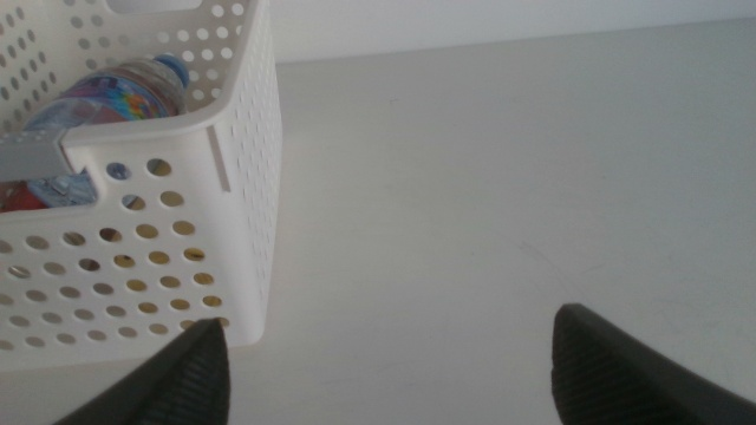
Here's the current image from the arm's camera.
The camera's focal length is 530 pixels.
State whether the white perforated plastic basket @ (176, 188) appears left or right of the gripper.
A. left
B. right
A. left
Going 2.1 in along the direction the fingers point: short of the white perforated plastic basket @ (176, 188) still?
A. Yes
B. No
A. Yes
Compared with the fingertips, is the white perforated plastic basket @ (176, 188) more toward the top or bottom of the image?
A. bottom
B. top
B. top
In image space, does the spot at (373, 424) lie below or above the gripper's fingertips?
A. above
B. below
B. below
